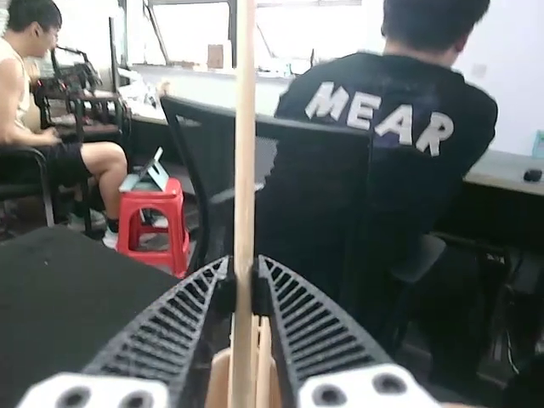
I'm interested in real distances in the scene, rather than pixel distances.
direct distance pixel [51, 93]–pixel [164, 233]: 0.82 m
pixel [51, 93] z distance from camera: 1.78 m
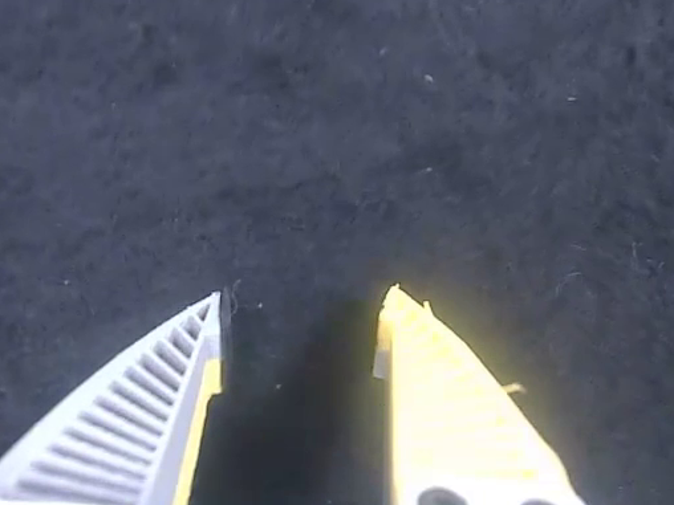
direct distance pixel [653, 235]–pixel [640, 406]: 0.04 m
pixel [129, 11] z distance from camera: 0.11 m
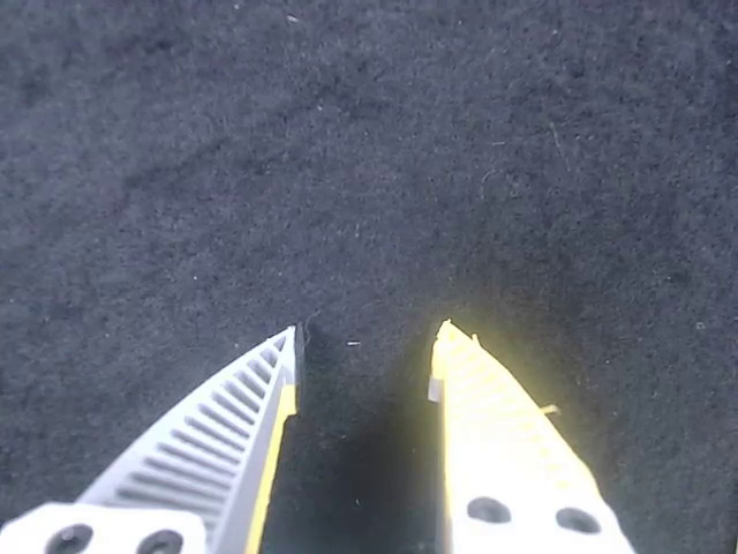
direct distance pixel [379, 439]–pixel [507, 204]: 0.06 m
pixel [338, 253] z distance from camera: 0.12 m
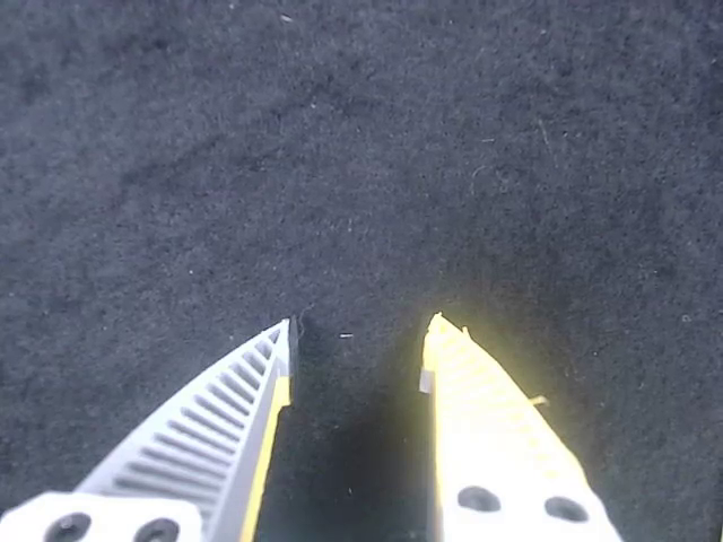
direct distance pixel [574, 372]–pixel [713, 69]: 0.09 m
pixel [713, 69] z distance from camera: 0.13 m
